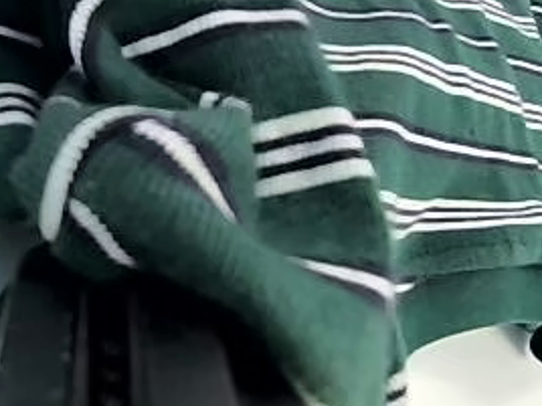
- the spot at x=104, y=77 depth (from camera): 7.6 cm
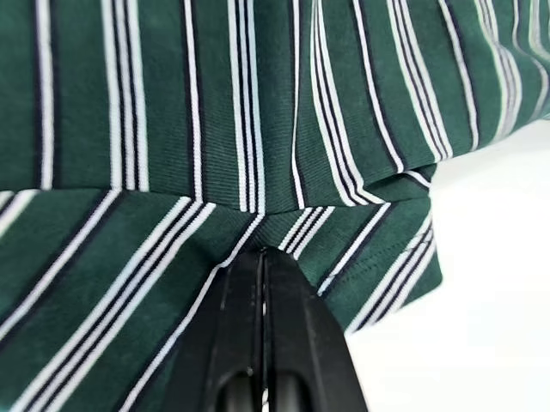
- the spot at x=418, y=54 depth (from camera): 11.6 cm
